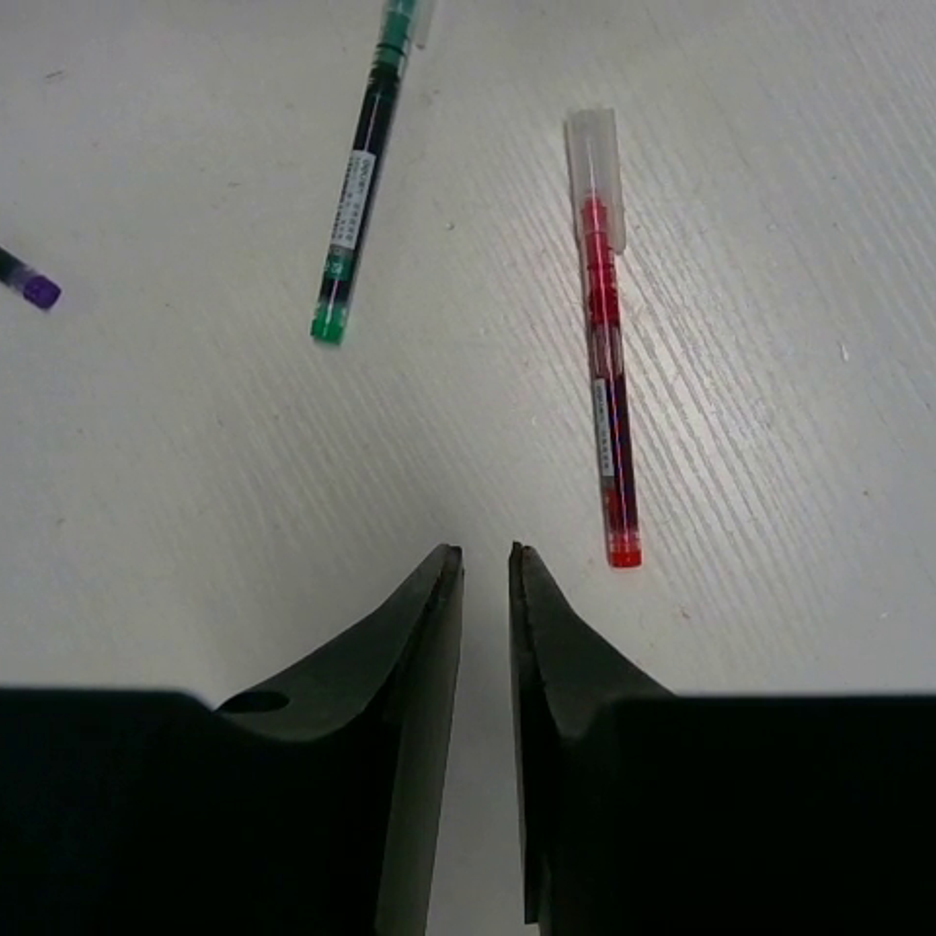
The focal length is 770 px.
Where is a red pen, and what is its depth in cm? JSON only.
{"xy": [591, 127], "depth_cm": 23.6}
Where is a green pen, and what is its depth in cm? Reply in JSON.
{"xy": [350, 225], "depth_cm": 23.7}
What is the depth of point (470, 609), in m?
0.243
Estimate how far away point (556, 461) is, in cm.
24.1
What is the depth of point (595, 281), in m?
0.233
